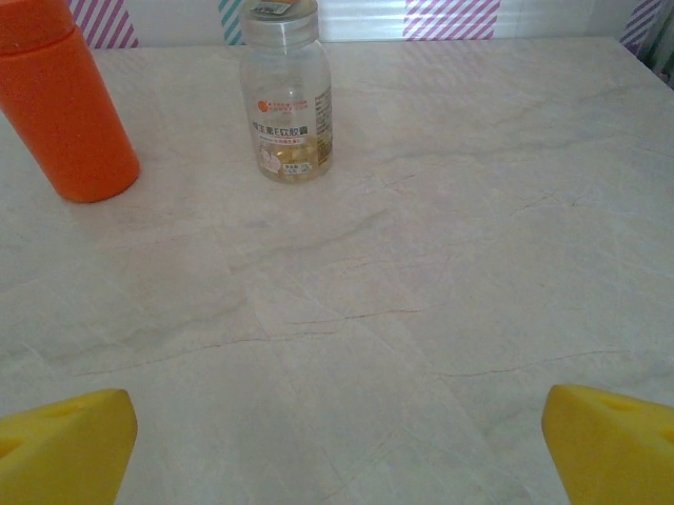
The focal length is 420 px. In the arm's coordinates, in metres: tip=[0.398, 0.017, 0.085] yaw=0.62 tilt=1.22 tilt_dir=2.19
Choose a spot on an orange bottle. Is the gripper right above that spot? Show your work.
Orange bottle: pixel (63, 116)
Spot straight below the gripper: (340, 494)
Error right in the image ≈ -0.142 m
Error up in the image ≈ 0.161 m
Image right, in the arm's axes = (cos(yaw), sin(yaw)) = (cos(0.62), sin(0.62)) = (0.814, 0.581)
Image up, in the arm's axes = (-sin(yaw), cos(yaw)) = (-0.581, 0.814)
Move = error right × image right + error up × image up = -0.142 × (0.814, 0.581) + 0.161 × (-0.581, 0.814) = (-0.209, 0.049) m
Target = tip + move = (0.398, 0.017) + (-0.209, 0.049) = (0.189, 0.066) m
Length of the move = √((-0.209)² + 0.049²) = 0.215 m
Lined up (within 0.02 m)? 0.215 ≥ 0.02, so no
